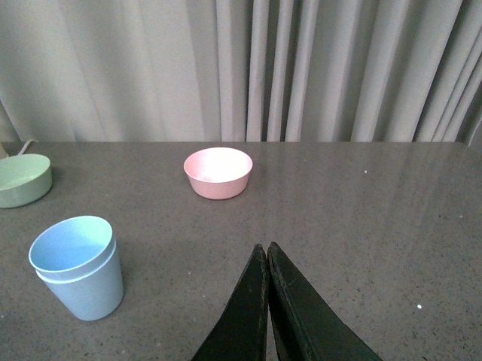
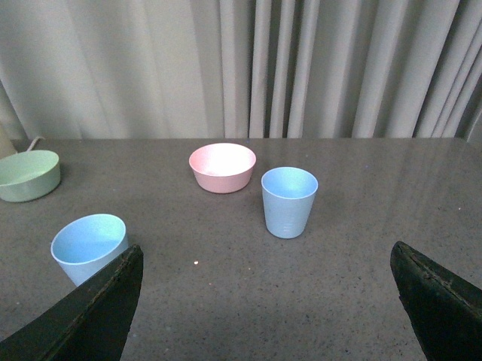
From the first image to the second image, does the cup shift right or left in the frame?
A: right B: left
A
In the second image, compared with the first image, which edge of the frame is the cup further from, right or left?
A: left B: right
A
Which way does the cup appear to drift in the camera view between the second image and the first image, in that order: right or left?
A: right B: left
B
